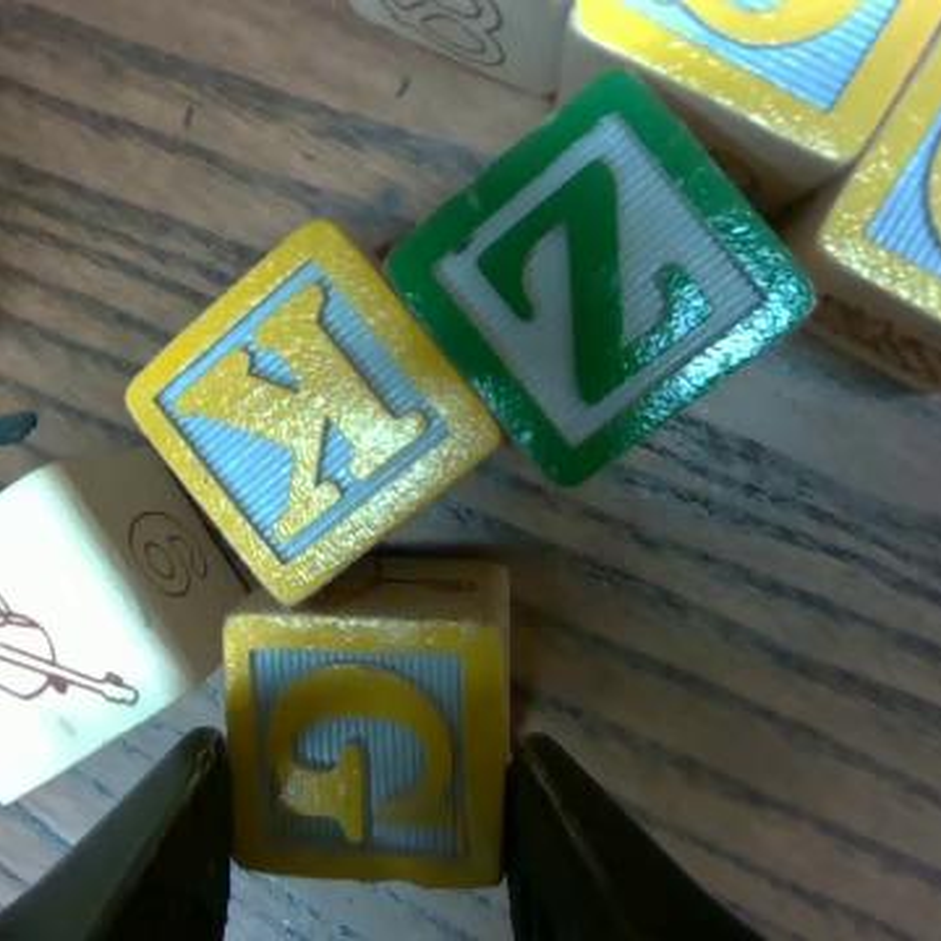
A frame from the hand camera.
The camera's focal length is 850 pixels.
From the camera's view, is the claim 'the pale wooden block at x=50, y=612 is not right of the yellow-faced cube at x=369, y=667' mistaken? no
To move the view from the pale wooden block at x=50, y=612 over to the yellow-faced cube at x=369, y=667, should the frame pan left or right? right
